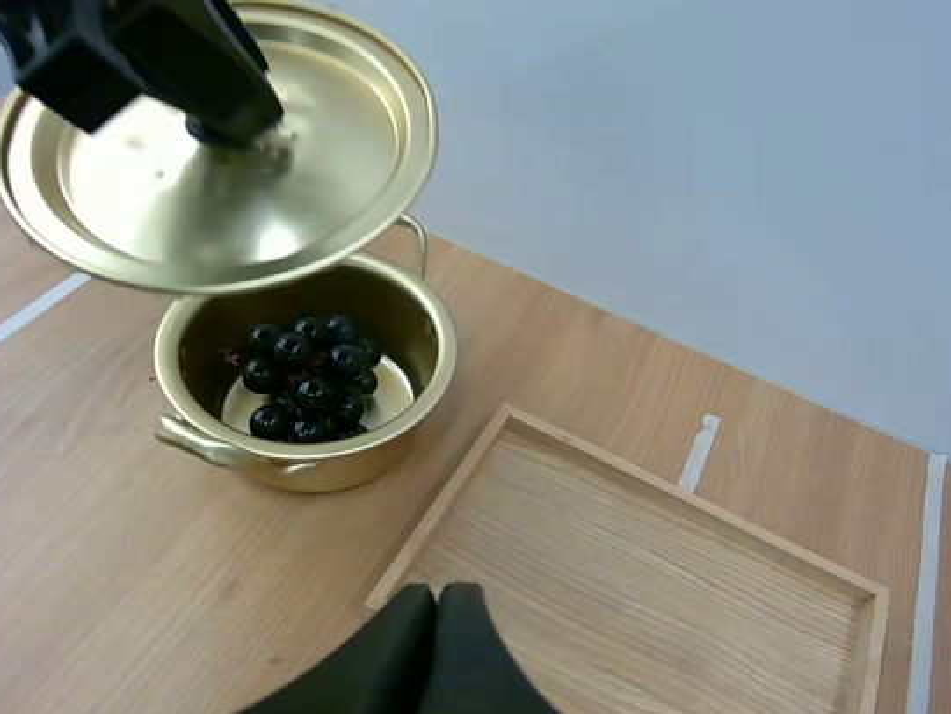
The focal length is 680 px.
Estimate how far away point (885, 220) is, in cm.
39.8
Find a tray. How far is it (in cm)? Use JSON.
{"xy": [654, 600], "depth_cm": 38.8}
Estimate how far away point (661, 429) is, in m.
0.475
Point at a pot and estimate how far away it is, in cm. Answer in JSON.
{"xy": [312, 465], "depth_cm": 35.2}
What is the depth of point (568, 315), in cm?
53.1
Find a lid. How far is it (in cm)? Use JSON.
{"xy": [146, 185], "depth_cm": 25.7}
